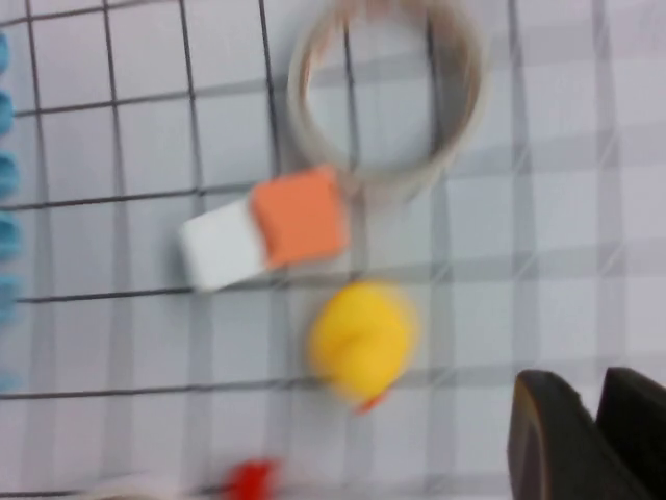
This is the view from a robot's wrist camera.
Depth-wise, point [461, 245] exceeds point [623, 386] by 8.0in.
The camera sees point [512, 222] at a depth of 12.1in.
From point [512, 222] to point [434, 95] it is 2.9in.
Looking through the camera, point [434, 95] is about 12.3in away.
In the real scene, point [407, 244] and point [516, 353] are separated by 2.9in, point to point.
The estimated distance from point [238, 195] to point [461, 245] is 4.4in.
